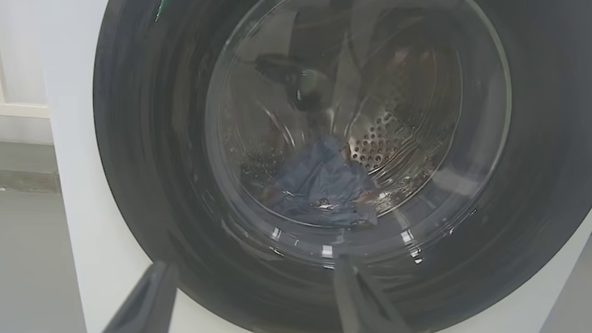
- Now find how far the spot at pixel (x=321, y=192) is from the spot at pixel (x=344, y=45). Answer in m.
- 0.177 m
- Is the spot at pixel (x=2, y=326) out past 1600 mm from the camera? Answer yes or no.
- No
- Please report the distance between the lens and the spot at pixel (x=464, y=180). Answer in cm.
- 45.8 cm
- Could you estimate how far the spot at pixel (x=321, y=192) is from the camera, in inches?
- 19.8 in
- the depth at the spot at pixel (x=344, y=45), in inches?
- 15.9 in
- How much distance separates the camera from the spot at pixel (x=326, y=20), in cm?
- 38.8 cm
